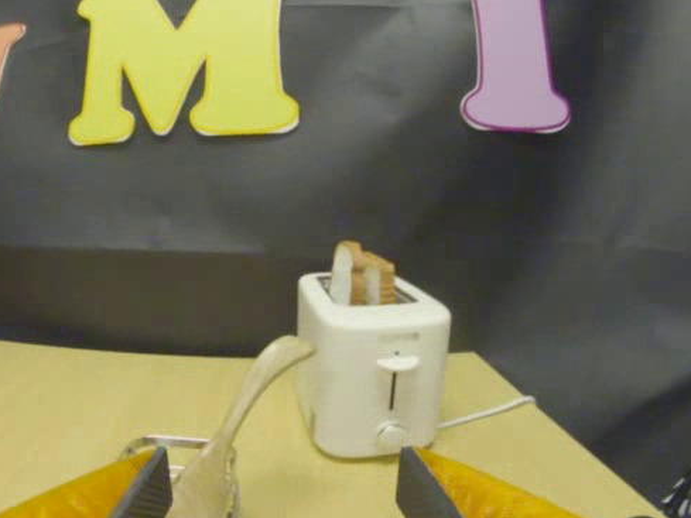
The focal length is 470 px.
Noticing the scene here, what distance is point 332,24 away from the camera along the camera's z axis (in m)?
0.545

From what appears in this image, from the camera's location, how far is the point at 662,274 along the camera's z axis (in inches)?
21.86

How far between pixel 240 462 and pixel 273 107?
46.5 cm

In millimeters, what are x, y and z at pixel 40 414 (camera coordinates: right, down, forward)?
(-330, 191, 403)

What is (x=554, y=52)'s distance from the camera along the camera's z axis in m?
0.522

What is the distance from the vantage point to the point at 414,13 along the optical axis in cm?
53.3

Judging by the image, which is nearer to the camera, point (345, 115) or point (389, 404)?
point (389, 404)

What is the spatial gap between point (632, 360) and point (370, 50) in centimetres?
59.5

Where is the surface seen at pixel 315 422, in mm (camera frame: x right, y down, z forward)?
(-23, 163, 388)

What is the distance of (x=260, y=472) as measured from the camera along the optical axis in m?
0.360

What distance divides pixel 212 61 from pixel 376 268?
1.265 feet

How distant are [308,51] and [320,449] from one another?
1.738 ft

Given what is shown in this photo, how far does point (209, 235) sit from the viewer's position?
58.4 cm

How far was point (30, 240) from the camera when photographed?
582 mm

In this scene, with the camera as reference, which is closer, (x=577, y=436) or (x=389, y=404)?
(x=389, y=404)

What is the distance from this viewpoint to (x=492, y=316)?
2.104 feet

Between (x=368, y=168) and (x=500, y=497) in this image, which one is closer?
(x=500, y=497)

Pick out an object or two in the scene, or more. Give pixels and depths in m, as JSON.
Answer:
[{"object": "worktop", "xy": [17, 418], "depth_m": 0.383}, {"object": "spoon", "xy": [236, 408], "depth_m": 0.276}, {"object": "white toaster", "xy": [372, 383], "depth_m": 0.373}]
